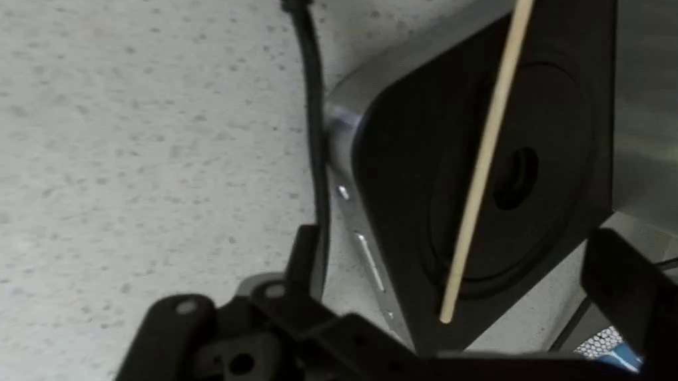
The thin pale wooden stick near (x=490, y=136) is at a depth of 21.5 centimeters.
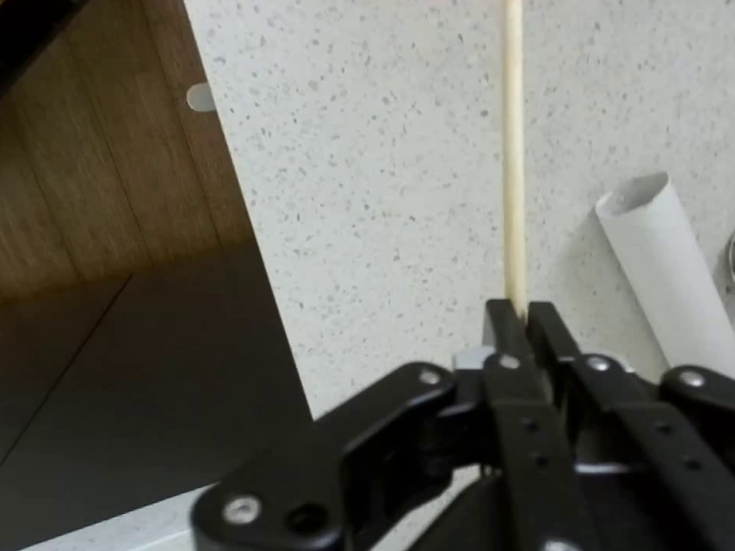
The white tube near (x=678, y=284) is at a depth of 32.3 centimeters.
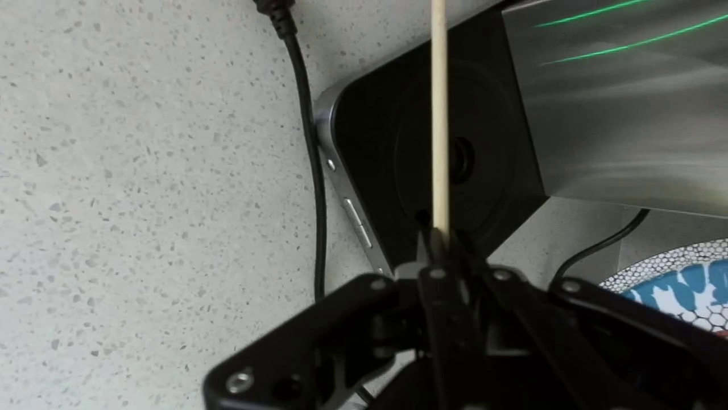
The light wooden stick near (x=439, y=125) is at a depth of 16.5 centimeters.
